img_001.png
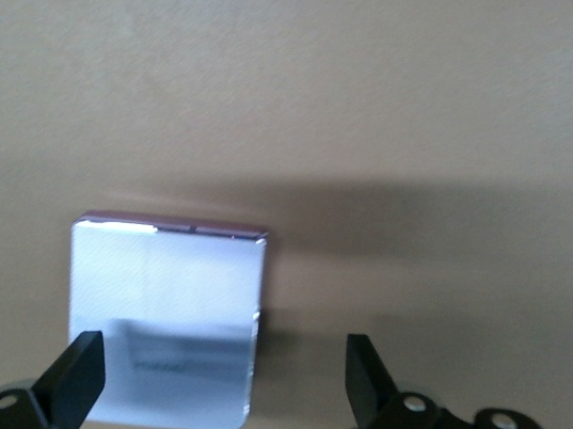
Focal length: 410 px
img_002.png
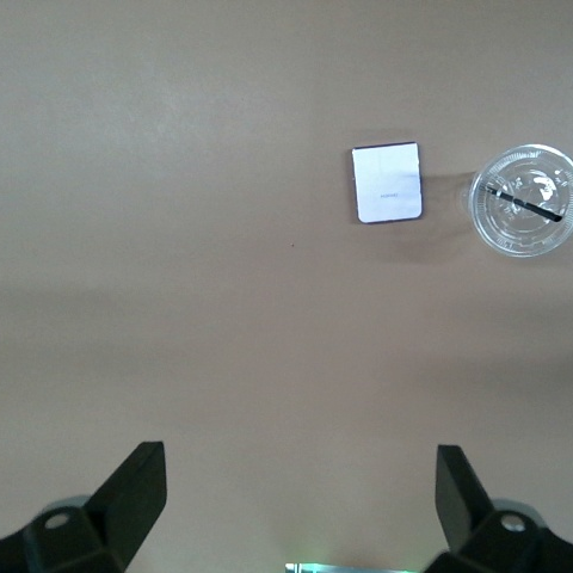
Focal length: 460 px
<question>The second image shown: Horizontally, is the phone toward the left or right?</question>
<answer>Right.</answer>
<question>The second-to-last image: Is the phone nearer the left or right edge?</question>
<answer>Left.</answer>
